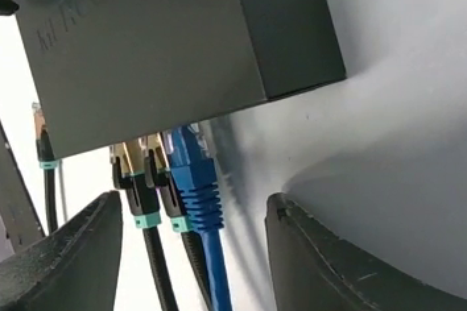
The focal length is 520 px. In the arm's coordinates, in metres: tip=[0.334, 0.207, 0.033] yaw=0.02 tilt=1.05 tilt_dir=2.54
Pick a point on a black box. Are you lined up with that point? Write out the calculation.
Black box: pixel (173, 5)
Spot straight below the gripper: (212, 196)
Error right in the picture ≈ 0.001 m
Error up in the picture ≈ 0.056 m
Picture right, in the arm's axes = (cos(yaw), sin(yaw)) = (cos(0.02), sin(0.02)) = (1.000, 0.020)
Picture up, in the arm's axes = (-sin(yaw), cos(yaw)) = (-0.020, 1.000)
Move = error right · picture right + error up · picture up = 0.001 · (1.000, 0.020) + 0.056 · (-0.020, 1.000) = (0.000, 0.056) m
Target = tip + move = (0.334, 0.207) + (0.000, 0.056) = (0.334, 0.263) m
Length of the move = √(0.000² + 0.056²) = 0.056 m
Lined up (within 0.02 m)? 0.056 ≥ 0.02, so no
